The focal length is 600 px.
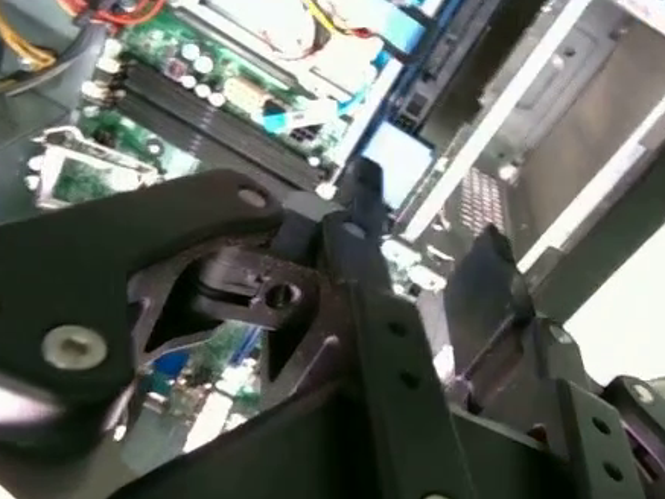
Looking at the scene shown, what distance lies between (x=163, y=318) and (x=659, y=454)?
0.091m

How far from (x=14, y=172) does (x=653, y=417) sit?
371mm

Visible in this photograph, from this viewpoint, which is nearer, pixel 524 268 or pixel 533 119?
pixel 524 268

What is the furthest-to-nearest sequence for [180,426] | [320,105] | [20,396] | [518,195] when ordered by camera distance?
[180,426] → [518,195] → [320,105] → [20,396]

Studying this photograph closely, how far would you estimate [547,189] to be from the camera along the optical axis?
0.971ft

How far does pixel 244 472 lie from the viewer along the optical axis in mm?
67

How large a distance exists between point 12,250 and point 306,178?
303 mm

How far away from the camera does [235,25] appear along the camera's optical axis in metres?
0.355

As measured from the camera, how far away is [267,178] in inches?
15.03

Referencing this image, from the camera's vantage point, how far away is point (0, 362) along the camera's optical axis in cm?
6.3

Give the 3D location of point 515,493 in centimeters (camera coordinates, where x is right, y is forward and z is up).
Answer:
(2.5, 8.0, -3.4)

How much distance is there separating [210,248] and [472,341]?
0.206 ft

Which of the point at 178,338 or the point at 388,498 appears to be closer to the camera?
the point at 388,498

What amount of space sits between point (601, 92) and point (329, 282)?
0.252 m

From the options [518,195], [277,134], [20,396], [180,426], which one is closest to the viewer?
[20,396]

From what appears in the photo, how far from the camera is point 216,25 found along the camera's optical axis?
13.98 inches

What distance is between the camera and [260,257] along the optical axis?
0.106 m

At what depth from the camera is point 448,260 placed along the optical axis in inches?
9.73

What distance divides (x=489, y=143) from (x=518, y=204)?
5.7 centimetres

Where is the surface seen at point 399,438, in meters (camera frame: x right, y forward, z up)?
(0.008, 0.071, -0.023)

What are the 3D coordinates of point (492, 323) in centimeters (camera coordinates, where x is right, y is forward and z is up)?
(3.4, 12.7, -1.6)

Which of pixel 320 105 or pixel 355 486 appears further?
pixel 320 105

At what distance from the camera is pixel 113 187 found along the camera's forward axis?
1.344 ft
